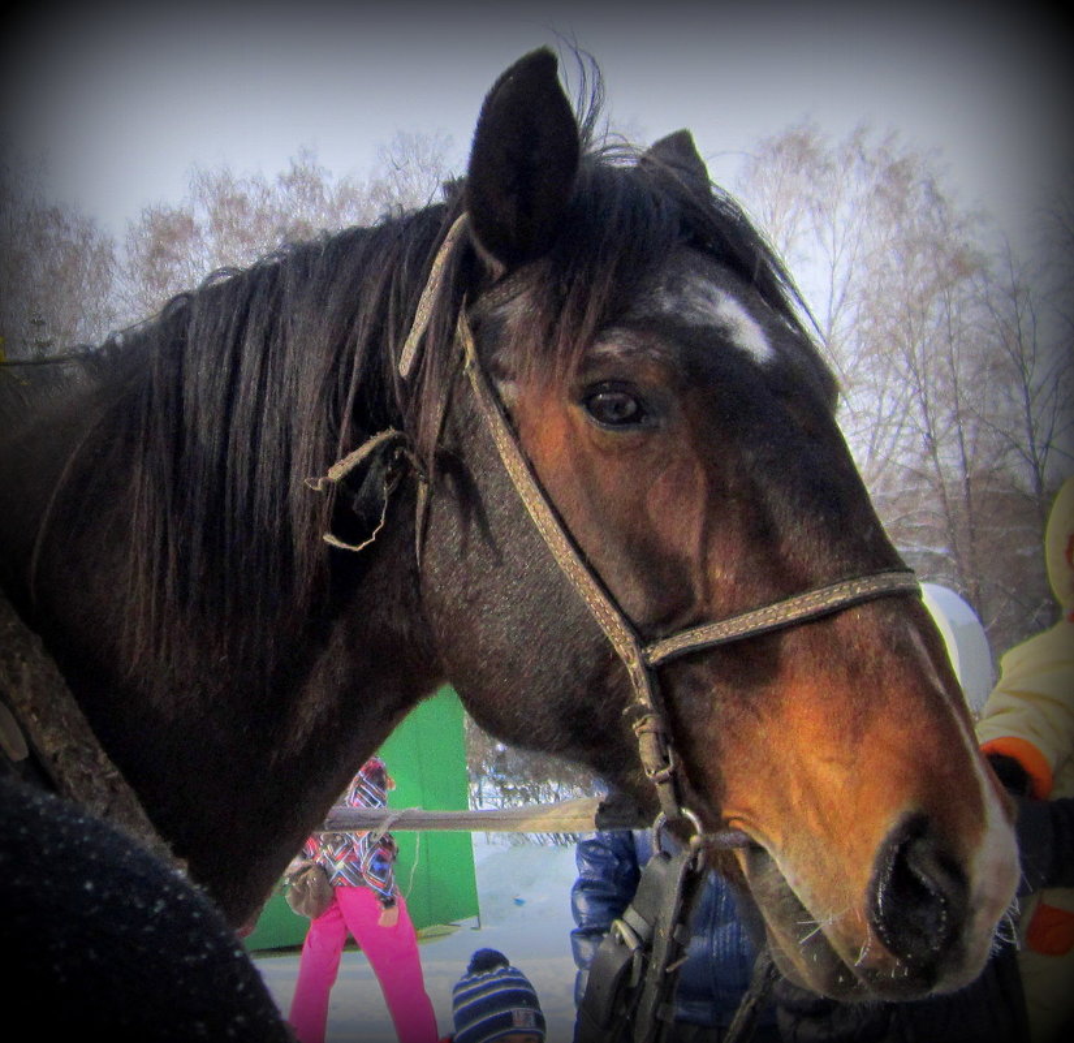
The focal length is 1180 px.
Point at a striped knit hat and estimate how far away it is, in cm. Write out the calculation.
Position in the image: (494, 1001)
Opposite edges: (466, 969), (540, 1039)
Span in the image = sqrt((540 - 466)^2 + (1039 - 969)^2) = 102 px
Physical span: about 21.0 cm
Depth = focal length * physical span / span in the image = 1180 * 21.0 / 102 = 242.9 cm
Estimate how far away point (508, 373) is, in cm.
135.8
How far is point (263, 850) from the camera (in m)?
1.373
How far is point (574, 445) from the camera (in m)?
1.306
